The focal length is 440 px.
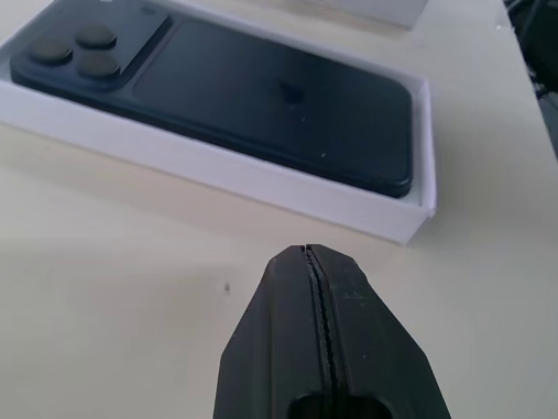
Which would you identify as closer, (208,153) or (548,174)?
(208,153)

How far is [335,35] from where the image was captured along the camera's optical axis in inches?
11.19

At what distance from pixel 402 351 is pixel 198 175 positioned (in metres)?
0.12

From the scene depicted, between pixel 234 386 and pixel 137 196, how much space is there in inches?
4.80

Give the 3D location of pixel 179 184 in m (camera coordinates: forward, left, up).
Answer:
(0.176, 0.040, 0.010)

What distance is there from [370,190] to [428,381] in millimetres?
106

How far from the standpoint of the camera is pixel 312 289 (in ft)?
0.24

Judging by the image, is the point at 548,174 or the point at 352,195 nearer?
the point at 352,195

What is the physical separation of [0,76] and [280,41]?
0.396ft

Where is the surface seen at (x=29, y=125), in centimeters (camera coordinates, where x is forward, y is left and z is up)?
(17.1, 10.1, 3.4)

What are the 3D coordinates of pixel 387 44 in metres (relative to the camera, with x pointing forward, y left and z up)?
(0.293, -0.072, 0.110)

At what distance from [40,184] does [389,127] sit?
0.462 ft

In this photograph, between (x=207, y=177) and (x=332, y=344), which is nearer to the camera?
(x=332, y=344)

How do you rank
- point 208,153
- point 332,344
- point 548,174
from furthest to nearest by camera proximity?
point 548,174
point 208,153
point 332,344

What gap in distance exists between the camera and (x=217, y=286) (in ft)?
0.49

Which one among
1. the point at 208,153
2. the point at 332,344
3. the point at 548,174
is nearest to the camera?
the point at 332,344

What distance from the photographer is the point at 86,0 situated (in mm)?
189

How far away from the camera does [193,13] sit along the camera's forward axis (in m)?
0.21

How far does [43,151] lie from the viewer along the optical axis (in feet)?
0.56

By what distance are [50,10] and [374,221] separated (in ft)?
0.52

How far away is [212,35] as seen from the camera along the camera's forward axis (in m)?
0.20

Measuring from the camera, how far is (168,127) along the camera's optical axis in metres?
0.16

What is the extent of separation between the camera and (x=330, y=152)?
0.16 metres
